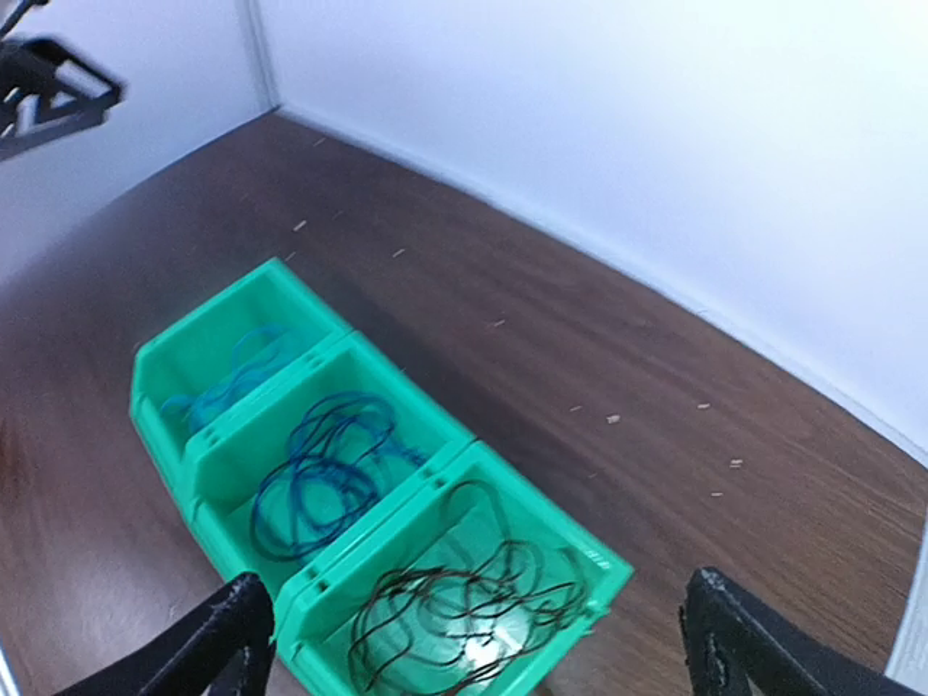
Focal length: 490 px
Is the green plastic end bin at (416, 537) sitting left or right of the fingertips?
Left

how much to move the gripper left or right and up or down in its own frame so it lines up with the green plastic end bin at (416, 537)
Left by 1.4 in, down by 5.3 in

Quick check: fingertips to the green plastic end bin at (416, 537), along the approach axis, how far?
Approx. 5.9 in

